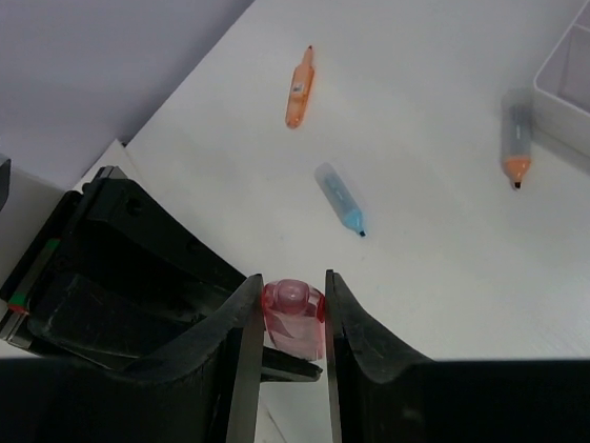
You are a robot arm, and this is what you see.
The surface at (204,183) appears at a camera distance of 23.1 inches.
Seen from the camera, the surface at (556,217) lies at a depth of 14.4 inches.
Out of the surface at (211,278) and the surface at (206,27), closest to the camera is the surface at (211,278).
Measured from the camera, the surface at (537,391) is 1.2 inches away.
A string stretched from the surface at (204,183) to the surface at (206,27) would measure 10.4 inches.
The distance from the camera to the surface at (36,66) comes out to 22.7 inches.
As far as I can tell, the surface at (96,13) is 22.4 inches from the camera.
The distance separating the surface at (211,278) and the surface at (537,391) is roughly 6.5 inches.
